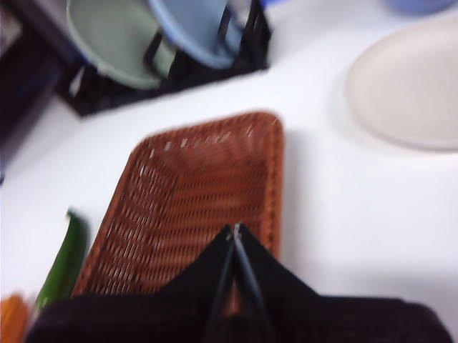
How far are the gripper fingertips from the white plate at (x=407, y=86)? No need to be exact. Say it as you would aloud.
three hundred thirty-two millimetres

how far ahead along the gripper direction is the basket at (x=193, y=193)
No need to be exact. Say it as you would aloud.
two hundred thirty-six millimetres

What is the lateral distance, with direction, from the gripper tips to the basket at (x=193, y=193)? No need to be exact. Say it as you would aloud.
left: forty-nine millimetres

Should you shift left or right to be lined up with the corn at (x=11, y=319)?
left

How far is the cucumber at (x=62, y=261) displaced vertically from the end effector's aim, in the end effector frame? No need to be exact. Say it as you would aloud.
down: one hundred fifty-six millimetres

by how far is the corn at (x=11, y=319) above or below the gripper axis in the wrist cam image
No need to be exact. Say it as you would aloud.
down: two hundred four millimetres

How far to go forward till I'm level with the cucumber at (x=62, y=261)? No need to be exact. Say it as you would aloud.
one hundred ninety millimetres

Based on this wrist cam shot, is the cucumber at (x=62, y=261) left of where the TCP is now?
yes

